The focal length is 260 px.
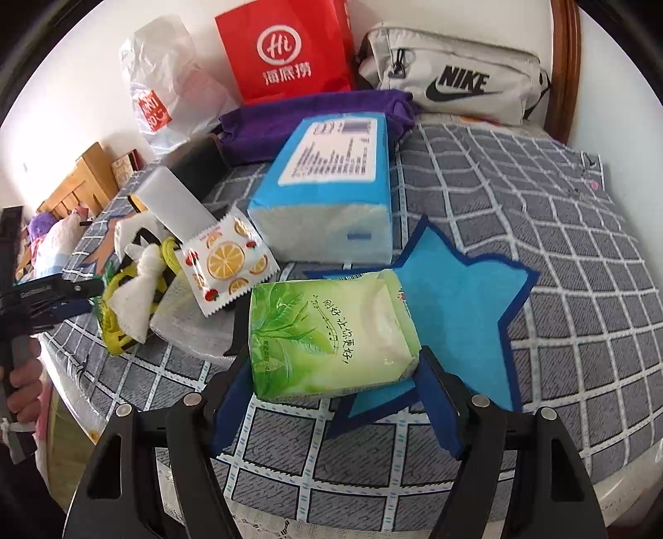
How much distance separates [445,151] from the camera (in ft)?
0.852

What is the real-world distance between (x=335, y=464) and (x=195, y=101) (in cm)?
58.1

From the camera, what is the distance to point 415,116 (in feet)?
1.139

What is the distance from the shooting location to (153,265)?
0.165 m

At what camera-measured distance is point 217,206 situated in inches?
10.13

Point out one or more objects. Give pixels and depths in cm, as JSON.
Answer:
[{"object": "green tissue pack", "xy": [331, 336], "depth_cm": 10.4}, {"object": "blue star", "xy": [456, 299], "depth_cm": 14.7}, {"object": "orange-print sachet", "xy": [228, 261], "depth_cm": 16.9}, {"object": "blue tissue pack", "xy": [331, 186], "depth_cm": 14.6}, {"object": "purple towel", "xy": [314, 111], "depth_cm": 38.6}, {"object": "grey Nike pouch", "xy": [451, 78], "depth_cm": 29.1}]

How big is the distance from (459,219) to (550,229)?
9.7 cm

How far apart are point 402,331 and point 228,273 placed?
0.408ft

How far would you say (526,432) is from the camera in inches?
2.16

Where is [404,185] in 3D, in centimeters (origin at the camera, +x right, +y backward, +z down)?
(6.4, -22.4, -9.1)

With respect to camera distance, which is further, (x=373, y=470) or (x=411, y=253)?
(x=411, y=253)

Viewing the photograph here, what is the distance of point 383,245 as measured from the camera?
161mm

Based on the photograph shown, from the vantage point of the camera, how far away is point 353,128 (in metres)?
0.194

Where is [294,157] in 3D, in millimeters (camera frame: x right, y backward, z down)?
(-32, -175, -95)

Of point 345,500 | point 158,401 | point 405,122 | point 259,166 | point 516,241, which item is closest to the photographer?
point 345,500

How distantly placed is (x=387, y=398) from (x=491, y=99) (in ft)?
1.574

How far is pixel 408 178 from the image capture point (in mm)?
231

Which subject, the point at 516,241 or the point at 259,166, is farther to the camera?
the point at 259,166
